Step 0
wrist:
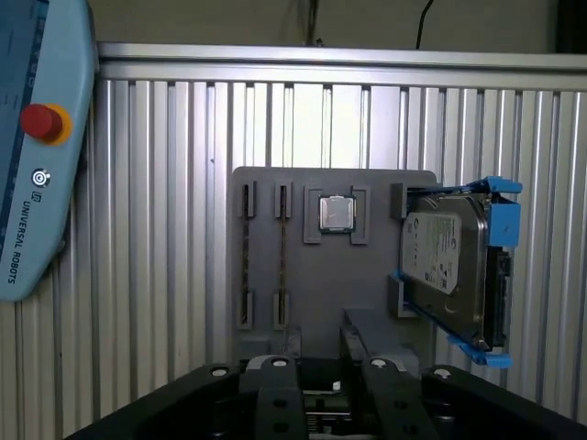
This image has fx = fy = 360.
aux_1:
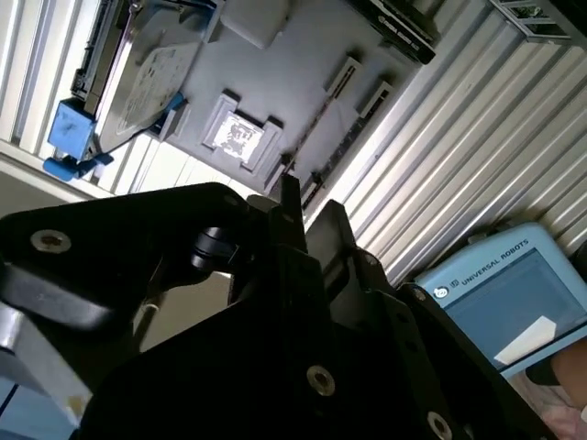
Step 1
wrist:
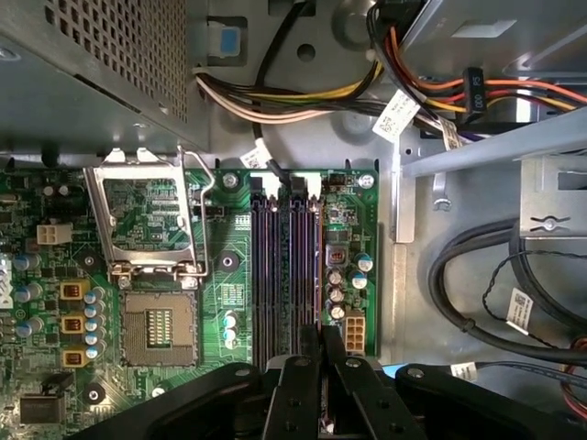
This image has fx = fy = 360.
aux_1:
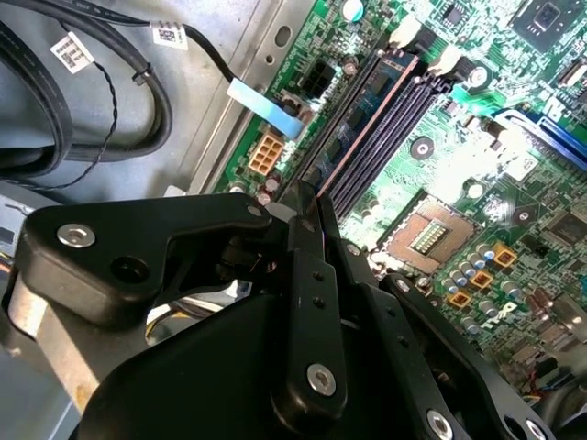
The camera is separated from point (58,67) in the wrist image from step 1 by 7 cm.
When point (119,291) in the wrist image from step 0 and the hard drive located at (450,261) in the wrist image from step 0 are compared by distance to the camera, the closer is the hard drive located at (450,261) in the wrist image from step 0.
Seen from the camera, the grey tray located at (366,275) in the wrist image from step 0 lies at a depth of 37 cm.
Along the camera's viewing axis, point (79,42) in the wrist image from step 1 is 8 cm out.
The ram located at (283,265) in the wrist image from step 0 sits 37 cm from the camera.
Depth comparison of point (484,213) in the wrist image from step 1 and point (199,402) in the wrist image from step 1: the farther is point (484,213) in the wrist image from step 1.
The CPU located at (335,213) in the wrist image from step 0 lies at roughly 36 cm from the camera.
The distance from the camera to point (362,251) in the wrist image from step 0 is 37 cm.
